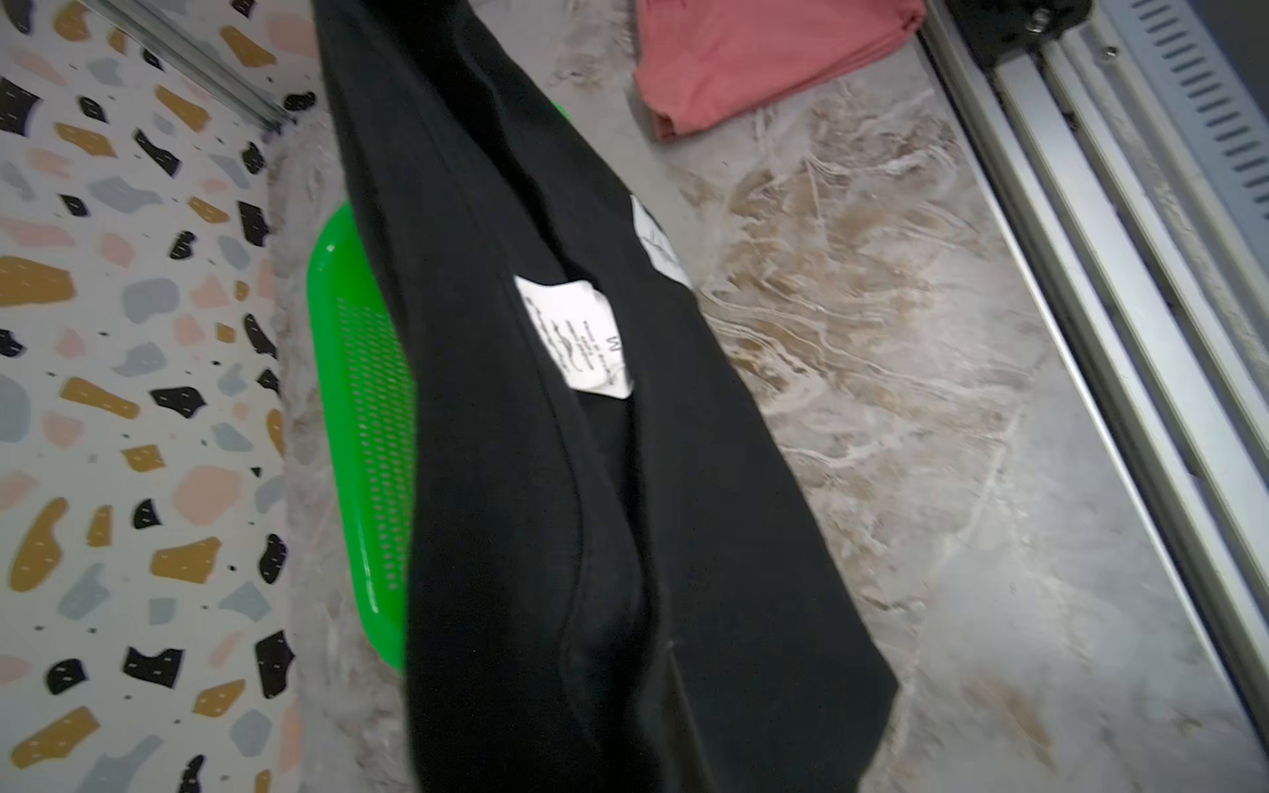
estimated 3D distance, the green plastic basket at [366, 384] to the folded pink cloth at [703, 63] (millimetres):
390
